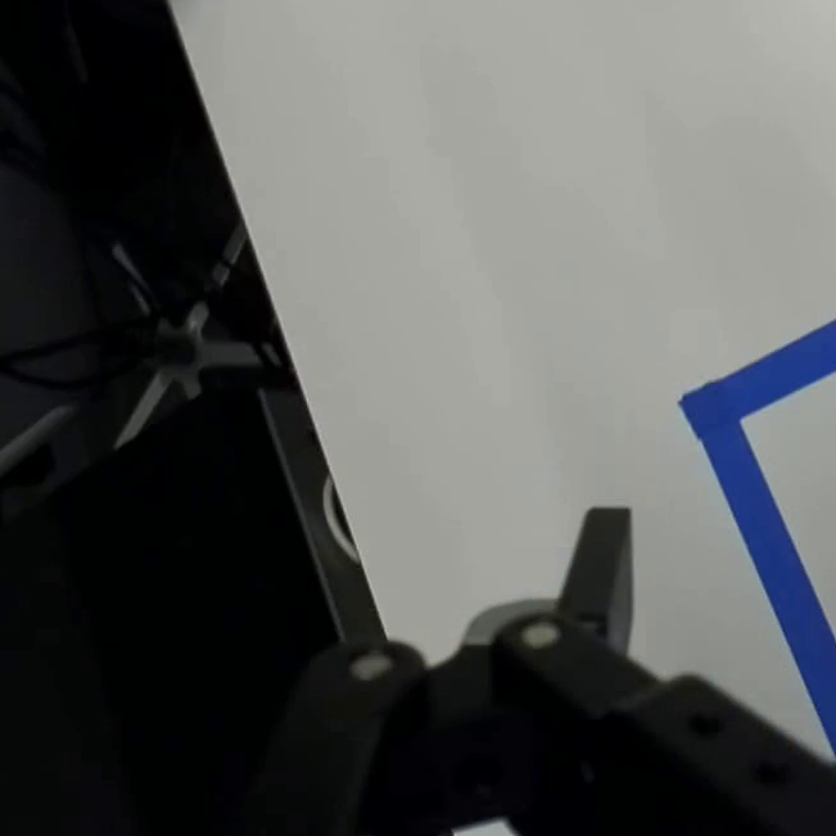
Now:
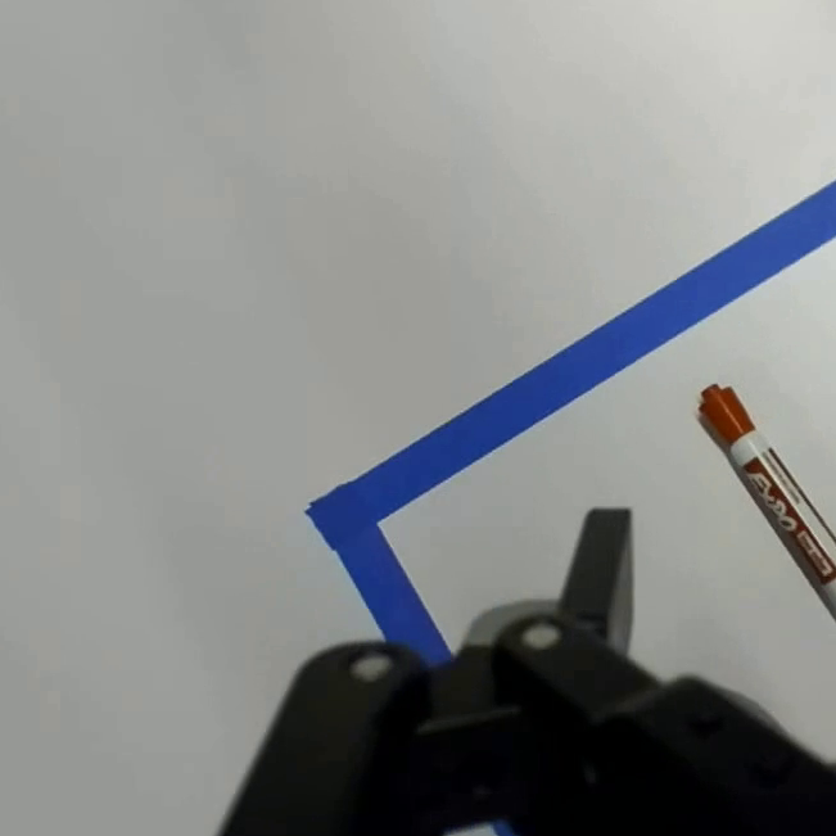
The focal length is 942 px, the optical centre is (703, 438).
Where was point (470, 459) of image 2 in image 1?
[833, 366]
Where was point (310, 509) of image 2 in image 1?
[681, 400]
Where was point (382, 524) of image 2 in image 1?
[744, 421]
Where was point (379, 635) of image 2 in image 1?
[731, 520]
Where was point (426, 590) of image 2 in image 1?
[780, 487]
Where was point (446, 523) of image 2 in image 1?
[803, 426]
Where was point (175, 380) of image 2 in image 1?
[578, 271]
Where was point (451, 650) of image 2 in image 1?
[797, 546]
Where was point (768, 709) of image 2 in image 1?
out of view
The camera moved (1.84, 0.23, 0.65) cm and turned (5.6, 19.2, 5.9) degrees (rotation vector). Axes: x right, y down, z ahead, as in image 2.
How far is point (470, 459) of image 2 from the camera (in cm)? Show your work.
In image 1: (833, 366)
Lens distortion: small
Without the rotation = (833, 366) rotated by (-5.6, -19.2, -5.9) degrees = (511, 462)
Shift in x = 511 - 470 = 41 px
Pixels from centre = 511 - 703 = -192 px
Depth = (focal length · move right - pixels from centre · move ahead) / shift = (942 · 1.84 - (-192) · 0.65) / 41 = (1733.28 - (-124.8)) / 41 = 1858.08 / 41 = 45.3 cm
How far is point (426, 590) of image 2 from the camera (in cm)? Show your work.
In image 1: (780, 487)
Lens distortion: small
Without the rotation = (780, 487) rotated by (-5.6, -19.2, -5.9) degrees = (468, 592)
Shift in x = 468 - 426 = 42 px
Pixels from centre = 468 - 703 = -235 px
Depth = (focal length · move right - pixels from centre · move ahead) / shift = (942 · 1.84 - (-235) · 0.65) / 42 = (1733.28 - (-152.75)) / 42 = 1886.03 / 42 = 44.9 cm
